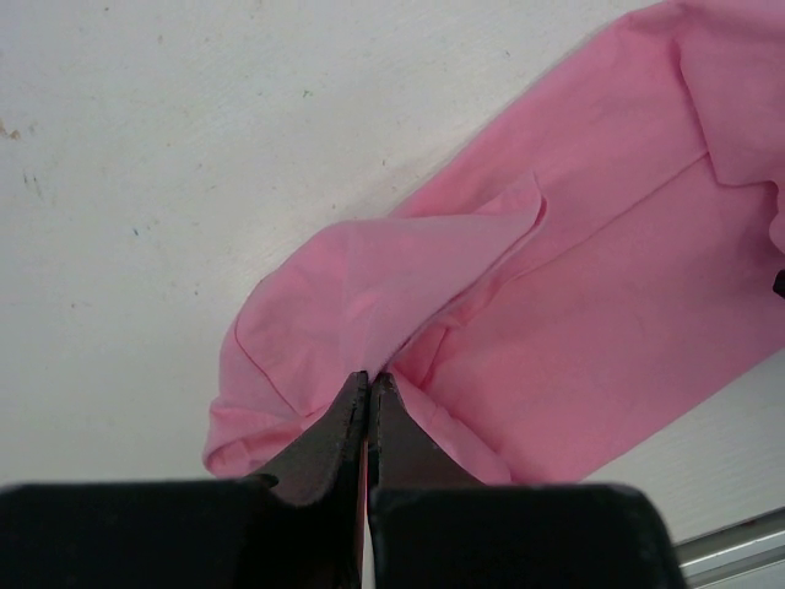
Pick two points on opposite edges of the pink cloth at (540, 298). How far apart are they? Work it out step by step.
True span ≈ 21.5 cm
Opposite edges: (447, 167), (641, 439)
Span in pixels = sqrt((641 - 447)^2 + (439 - 167)^2) = 334 px
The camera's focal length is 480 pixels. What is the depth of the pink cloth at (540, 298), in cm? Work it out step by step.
Depth = focal length * true span / span in pixels = 480 * 21.5 / 334 = 30.9 cm
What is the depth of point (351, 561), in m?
0.06
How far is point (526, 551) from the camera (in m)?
0.03
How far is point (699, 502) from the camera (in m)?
0.30
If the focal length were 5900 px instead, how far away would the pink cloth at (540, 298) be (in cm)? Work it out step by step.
Depth = focal length * true span / span in pixels = 5900 * 21.5 / 334 = 379.8 cm
